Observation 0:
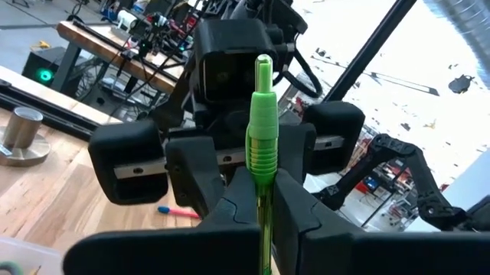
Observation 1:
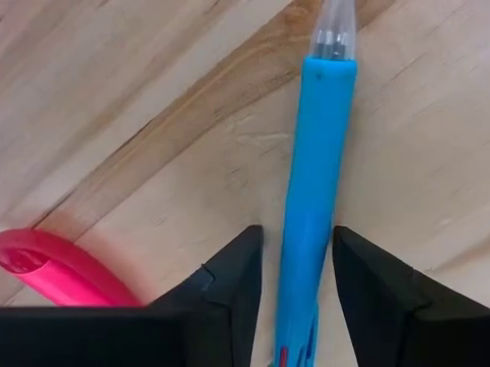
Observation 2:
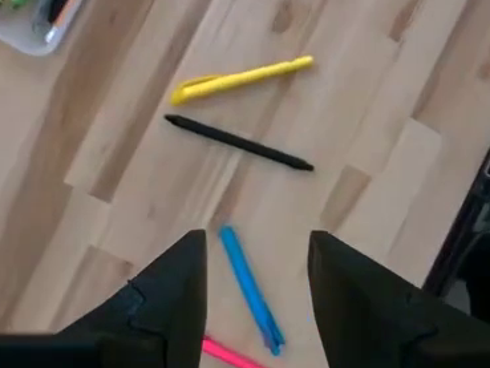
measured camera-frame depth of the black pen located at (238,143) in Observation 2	39.3 cm
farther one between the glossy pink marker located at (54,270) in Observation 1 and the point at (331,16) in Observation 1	the glossy pink marker located at (54,270) in Observation 1
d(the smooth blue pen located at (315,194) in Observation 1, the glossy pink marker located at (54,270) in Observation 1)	7.9 cm
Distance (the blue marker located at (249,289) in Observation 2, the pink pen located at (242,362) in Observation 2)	7.2 cm
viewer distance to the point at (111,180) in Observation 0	16.8 cm
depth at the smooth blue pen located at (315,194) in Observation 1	8.7 cm
